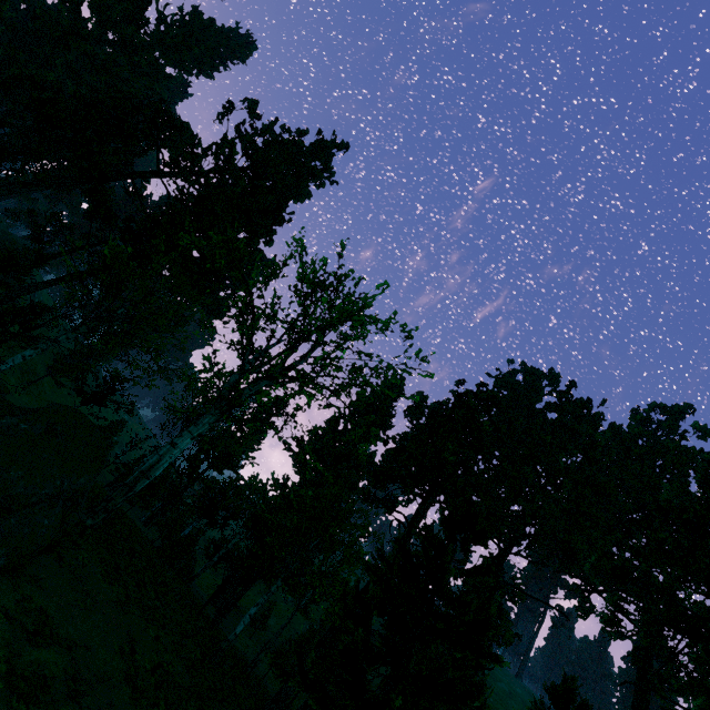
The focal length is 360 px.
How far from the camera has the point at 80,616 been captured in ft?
41.7

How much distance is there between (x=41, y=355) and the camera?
5306 centimetres

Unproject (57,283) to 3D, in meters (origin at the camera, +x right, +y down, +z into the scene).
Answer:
(-23.24, -5.58, 27.70)

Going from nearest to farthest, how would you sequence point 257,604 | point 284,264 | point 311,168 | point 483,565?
point 483,565
point 257,604
point 284,264
point 311,168

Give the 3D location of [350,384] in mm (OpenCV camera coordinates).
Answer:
(-386, 2272, 27438)

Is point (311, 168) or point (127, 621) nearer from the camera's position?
point (127, 621)

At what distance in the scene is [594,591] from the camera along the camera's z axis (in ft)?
131

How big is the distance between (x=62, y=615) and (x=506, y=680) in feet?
307

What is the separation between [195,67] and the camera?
69.1 m

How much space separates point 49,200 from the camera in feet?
239

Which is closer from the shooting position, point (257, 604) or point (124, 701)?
point (124, 701)

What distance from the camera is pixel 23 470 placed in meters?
12.7

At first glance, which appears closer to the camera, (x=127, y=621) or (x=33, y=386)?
(x=127, y=621)

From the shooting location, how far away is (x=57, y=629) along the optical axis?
37.6 feet

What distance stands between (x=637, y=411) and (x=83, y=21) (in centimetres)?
10674

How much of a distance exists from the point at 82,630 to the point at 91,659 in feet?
3.43

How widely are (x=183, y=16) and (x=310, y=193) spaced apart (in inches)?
2160

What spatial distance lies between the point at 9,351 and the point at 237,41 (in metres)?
72.3

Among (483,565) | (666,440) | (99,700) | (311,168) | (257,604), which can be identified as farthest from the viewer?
(666,440)

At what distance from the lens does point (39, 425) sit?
14.6 metres

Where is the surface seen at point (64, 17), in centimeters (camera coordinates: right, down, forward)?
(-4543, -5290, 5559)

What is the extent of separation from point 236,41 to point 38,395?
249 ft

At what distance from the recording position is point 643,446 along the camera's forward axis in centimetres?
4741
